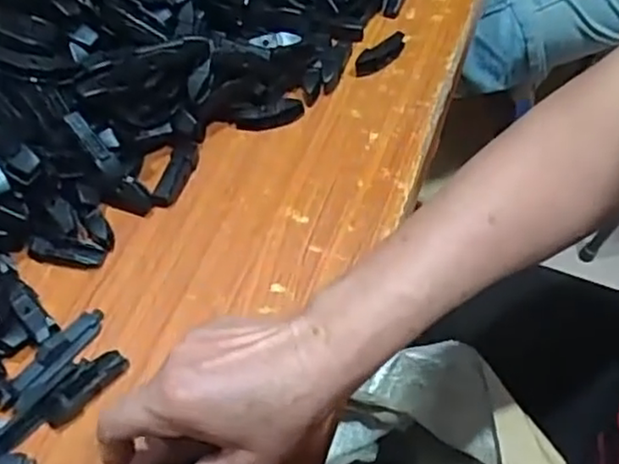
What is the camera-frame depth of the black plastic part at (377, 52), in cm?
54.8
